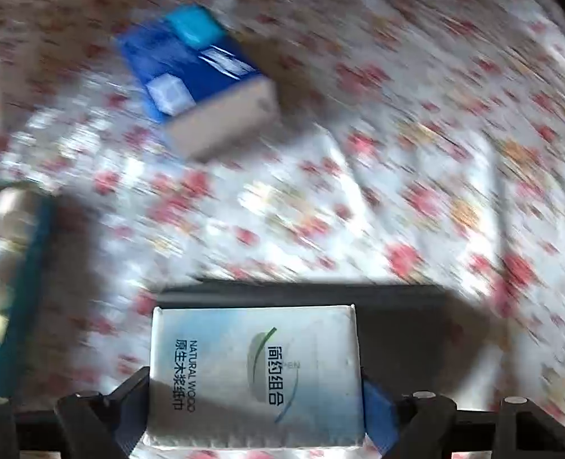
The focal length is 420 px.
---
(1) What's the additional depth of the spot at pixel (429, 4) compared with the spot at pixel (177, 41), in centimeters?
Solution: 13.9
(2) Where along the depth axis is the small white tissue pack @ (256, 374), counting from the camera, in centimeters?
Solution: 11.4
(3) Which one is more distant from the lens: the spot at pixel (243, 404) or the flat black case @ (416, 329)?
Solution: flat black case @ (416, 329)
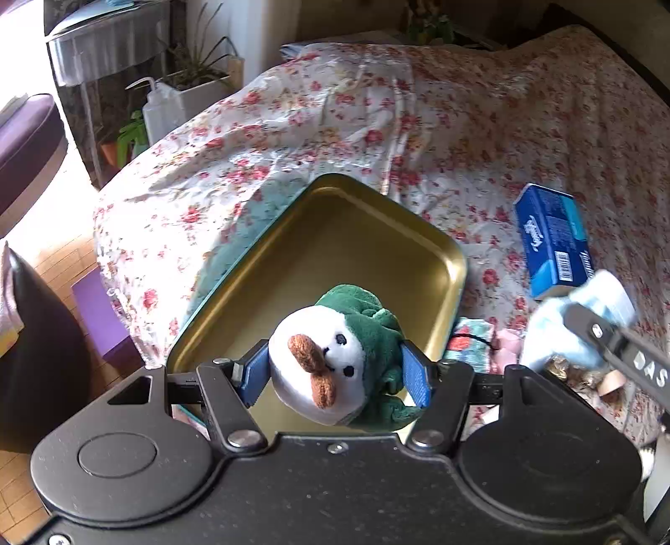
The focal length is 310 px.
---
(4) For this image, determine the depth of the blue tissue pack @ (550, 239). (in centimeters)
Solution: 32.6
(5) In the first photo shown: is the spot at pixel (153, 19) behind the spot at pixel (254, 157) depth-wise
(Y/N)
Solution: Y
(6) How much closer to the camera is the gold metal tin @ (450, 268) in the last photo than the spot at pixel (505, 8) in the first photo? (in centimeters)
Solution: 15.3
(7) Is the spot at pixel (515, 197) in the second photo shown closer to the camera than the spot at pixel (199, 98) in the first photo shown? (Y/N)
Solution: N
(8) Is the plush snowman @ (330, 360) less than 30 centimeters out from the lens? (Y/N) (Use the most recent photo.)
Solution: Y
